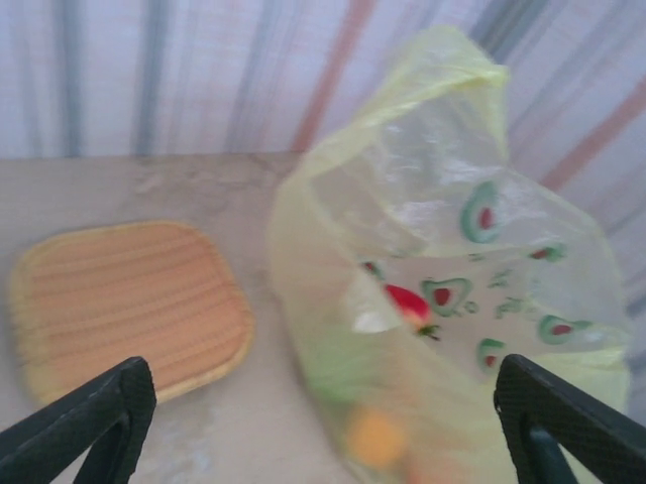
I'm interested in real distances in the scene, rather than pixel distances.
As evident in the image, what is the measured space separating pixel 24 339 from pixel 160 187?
0.834 ft

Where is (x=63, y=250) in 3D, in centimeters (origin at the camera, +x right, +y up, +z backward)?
(-25.6, -1.1, -39.0)

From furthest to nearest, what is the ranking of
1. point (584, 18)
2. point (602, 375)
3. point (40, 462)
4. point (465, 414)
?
point (584, 18), point (602, 375), point (465, 414), point (40, 462)

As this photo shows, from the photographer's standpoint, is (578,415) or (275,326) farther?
(275,326)

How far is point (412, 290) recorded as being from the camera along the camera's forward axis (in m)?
0.518

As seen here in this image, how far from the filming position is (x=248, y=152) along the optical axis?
25.47 inches

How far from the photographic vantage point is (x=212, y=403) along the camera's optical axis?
1.217ft

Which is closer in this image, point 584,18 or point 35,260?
point 35,260

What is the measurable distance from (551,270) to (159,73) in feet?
1.594

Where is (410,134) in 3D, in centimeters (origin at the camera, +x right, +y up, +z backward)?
(8.2, 9.4, -35.3)

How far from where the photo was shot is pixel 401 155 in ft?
1.196

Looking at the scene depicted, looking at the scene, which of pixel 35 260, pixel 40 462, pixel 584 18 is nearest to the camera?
pixel 40 462

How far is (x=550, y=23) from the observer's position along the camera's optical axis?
626 millimetres

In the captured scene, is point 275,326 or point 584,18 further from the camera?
point 584,18

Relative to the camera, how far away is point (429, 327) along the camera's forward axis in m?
0.501

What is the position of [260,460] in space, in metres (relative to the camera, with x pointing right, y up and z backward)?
(-0.053, -0.201, -0.356)

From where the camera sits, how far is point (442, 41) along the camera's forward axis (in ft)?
0.802

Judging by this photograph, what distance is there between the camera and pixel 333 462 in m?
0.380

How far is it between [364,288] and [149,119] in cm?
41.4

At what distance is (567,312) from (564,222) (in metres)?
0.083

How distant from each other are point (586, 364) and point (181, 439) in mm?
348

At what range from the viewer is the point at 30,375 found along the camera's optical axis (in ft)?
1.009

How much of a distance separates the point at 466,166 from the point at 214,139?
38.1cm
